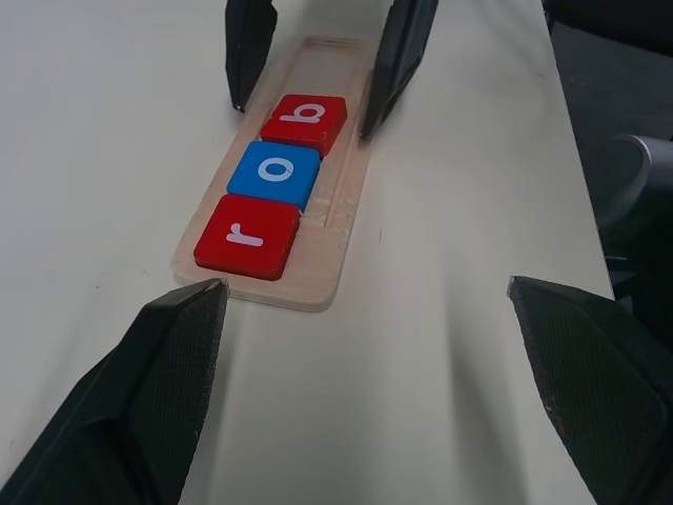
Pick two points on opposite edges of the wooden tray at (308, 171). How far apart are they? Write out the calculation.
True size: about 5.4 cm
Edge pixels: (227, 151), (362, 185)
Apparent size = sqrt((362 - 227)^2 + (185 - 151)^2) = 139 px
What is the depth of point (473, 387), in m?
0.115
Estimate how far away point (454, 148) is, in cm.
17.0
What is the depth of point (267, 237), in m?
0.130
